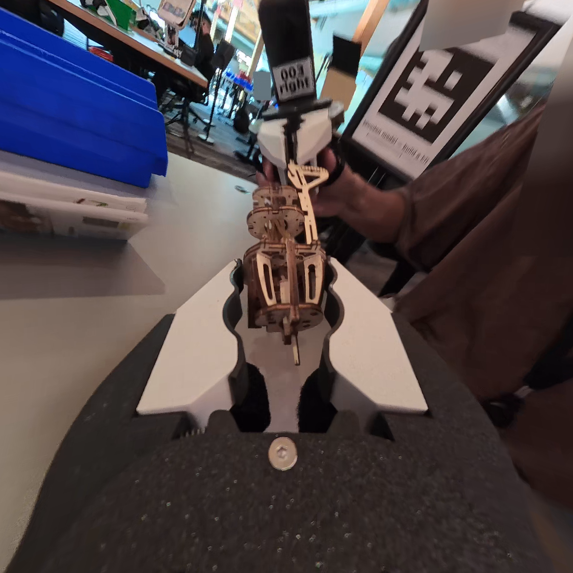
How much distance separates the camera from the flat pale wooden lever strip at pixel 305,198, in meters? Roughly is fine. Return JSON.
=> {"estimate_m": 0.15}
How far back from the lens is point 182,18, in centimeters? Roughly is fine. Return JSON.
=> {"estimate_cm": 165}
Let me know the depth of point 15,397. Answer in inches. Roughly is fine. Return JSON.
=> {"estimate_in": 5}
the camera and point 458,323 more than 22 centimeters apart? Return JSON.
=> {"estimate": true}
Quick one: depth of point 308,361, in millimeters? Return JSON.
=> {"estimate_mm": 235}
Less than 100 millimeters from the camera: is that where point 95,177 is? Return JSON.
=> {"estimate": false}
